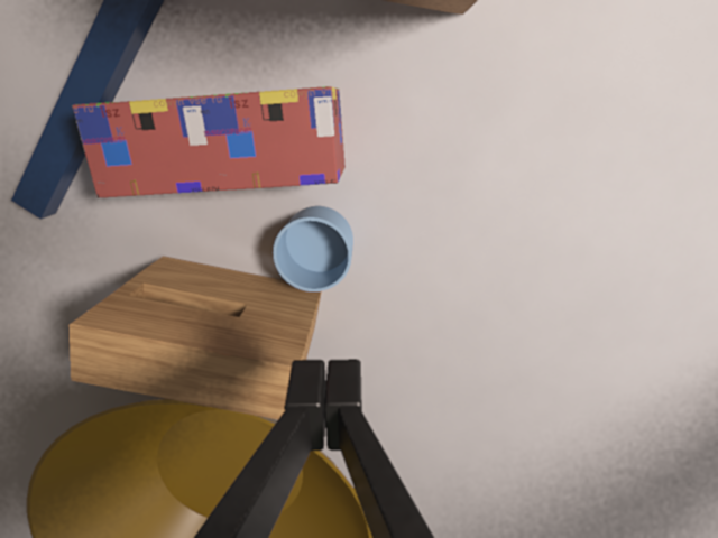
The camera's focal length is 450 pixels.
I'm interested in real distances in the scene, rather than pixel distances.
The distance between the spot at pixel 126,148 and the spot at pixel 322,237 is 13.1 cm.
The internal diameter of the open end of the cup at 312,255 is 4.7 cm.
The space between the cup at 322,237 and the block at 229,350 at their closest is 1.1 cm.
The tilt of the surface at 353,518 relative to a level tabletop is 52 degrees.
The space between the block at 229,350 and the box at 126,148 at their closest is 5.6 cm.
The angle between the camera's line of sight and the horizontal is 69 degrees.
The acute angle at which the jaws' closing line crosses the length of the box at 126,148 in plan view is 3 degrees.
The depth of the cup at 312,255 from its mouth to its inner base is 3.0 cm.
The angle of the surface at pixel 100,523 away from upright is 41 degrees.
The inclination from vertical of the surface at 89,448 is 40 degrees.
